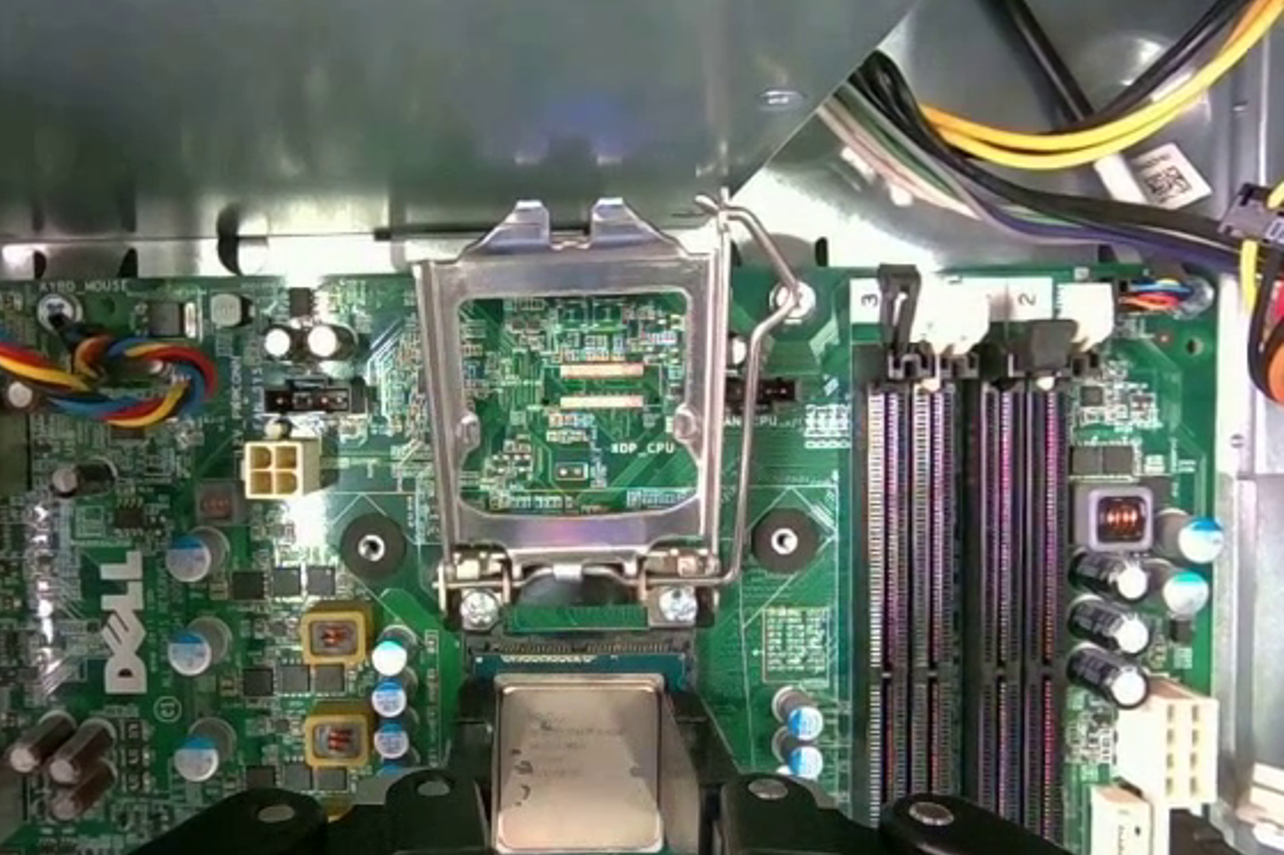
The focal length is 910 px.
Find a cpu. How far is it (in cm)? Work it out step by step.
Pixel: (577, 768)
Edges: (579, 674), (579, 853)
Apparent size = 853 - 674 = 179 px
Physical size ≈ 3.1 cm
Depth = focal length × physical size / apparent size = 910 × 3.1 / 179 = 15.8 cm
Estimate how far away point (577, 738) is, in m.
0.158
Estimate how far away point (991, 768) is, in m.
0.162
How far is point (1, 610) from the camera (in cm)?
16.7
